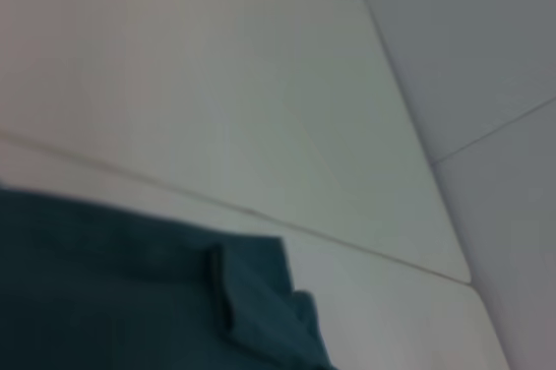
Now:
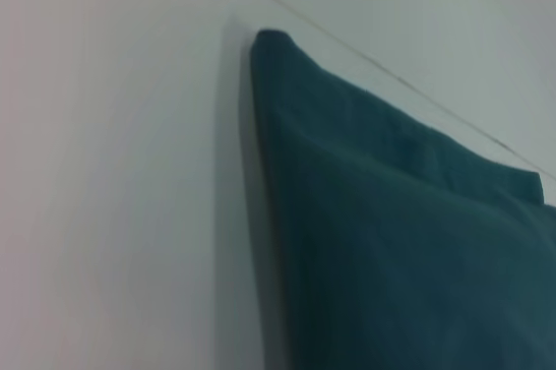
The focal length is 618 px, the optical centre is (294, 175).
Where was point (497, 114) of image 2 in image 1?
[247, 185]
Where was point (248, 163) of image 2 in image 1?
out of view
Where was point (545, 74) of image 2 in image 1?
[303, 133]
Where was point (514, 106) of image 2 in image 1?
[267, 172]
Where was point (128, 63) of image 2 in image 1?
out of view
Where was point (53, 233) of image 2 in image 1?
out of view
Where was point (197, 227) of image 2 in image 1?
out of view
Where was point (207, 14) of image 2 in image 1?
out of view
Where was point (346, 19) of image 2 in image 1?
[72, 130]
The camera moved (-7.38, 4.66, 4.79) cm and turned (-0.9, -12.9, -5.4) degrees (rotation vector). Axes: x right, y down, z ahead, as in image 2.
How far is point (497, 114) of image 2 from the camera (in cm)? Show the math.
In image 1: (247, 185)
Lens distortion: small
Without the rotation = (247, 185) rotated by (0.9, 12.9, 5.4) degrees = (386, 177)
Shift in x = 386 - 497 = -111 px
Pixels from centre = 386 - 294 = 92 px
Depth = (focal length · move right - pixels from centre · move ahead) / shift = (618 · (-7.38) - 92 · 4.79) / (-111) = (-4560.84 - 440.68) / (-111) = -5001.52 / (-111) = 45.1 cm
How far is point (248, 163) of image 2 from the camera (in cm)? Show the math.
In image 1: out of view, so can't triangulate
Depth ≈ 25.4 cm
